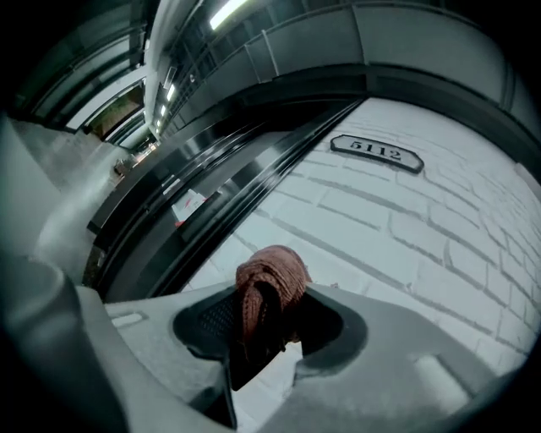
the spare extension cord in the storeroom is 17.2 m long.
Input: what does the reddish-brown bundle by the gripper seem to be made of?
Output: it looks like it's made of a soft, ribbed fabric.
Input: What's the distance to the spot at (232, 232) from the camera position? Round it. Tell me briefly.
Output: It's roughly 24 centimetres from the lens.
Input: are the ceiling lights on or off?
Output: switched on
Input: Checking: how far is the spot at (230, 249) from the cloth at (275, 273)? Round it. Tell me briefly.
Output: Approximately 17 centimetres.
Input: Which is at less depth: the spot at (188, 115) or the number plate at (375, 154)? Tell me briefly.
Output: The number plate at (375, 154), I think.
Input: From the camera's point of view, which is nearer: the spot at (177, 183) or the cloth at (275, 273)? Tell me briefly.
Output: I'd say the cloth at (275, 273).
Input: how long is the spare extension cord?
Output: the spare extension cord is 17.2 m long.
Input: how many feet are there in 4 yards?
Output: there are 12 feet in 4 yards.
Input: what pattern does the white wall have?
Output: it has a brick pattern with lines between the blocks.
